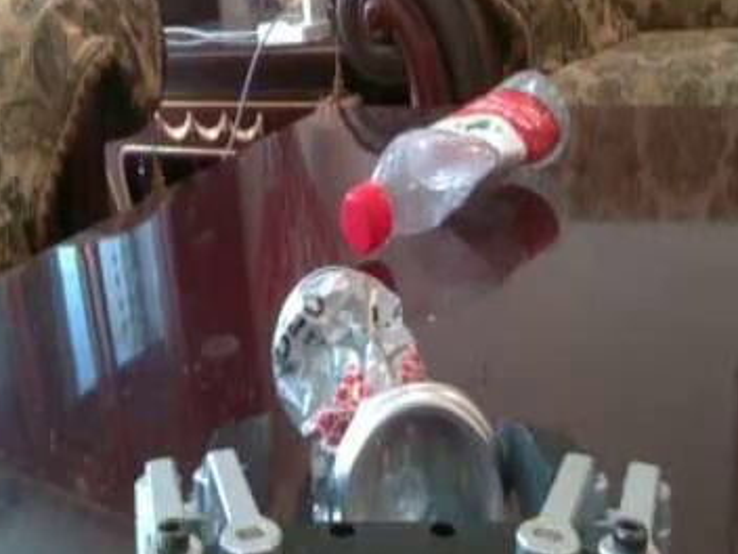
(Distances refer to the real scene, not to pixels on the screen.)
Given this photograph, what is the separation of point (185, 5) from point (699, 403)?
7.785 ft

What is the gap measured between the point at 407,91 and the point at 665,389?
3.434 feet

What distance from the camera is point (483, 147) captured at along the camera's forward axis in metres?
0.44

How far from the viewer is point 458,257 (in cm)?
42.0

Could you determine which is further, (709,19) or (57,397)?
(709,19)

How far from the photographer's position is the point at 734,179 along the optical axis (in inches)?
19.64

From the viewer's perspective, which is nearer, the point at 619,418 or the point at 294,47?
the point at 619,418

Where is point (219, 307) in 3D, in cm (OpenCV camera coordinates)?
(-8.7, 1.3, 39.4)

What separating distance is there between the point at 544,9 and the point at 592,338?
40.62 inches

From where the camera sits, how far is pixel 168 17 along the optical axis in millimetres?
2293

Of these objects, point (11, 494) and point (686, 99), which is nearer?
point (11, 494)

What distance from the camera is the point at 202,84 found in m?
1.60

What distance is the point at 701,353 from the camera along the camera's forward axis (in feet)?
1.00

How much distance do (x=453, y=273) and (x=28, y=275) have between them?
29.3 centimetres

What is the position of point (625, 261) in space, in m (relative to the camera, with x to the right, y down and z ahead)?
(0.146, -0.007, 0.392)

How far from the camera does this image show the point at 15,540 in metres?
0.24

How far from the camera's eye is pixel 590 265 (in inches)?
15.44
